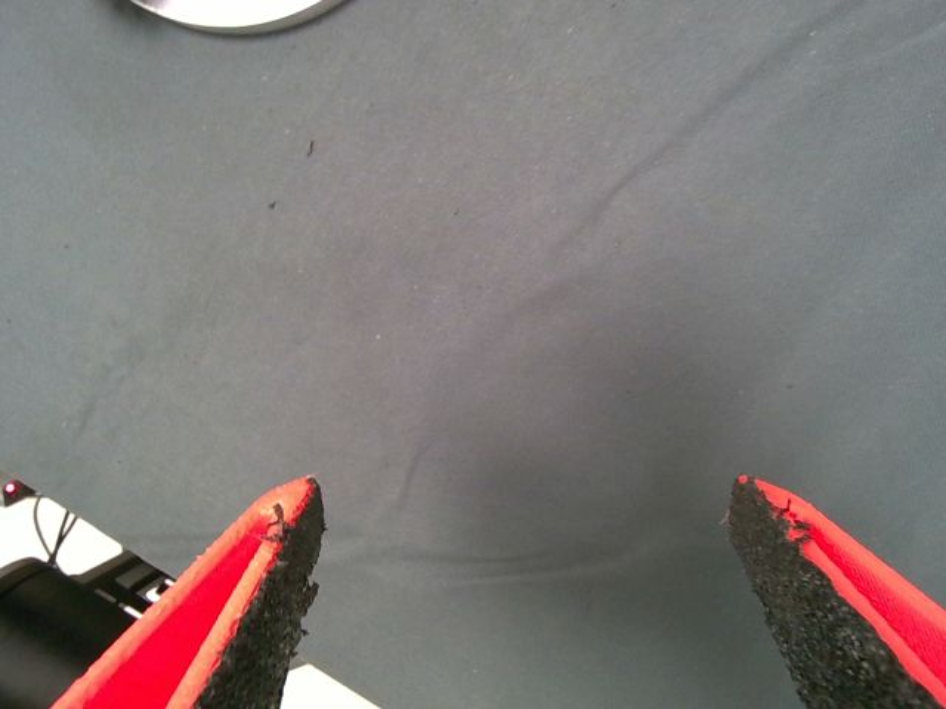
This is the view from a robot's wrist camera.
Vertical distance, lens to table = 18.6cm
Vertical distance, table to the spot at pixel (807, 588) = 11.4cm
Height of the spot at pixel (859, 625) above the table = 12.3cm
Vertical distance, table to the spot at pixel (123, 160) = 0.0cm
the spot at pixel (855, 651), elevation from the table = 12.3cm
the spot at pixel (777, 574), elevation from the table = 10.7cm
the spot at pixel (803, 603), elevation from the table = 11.3cm
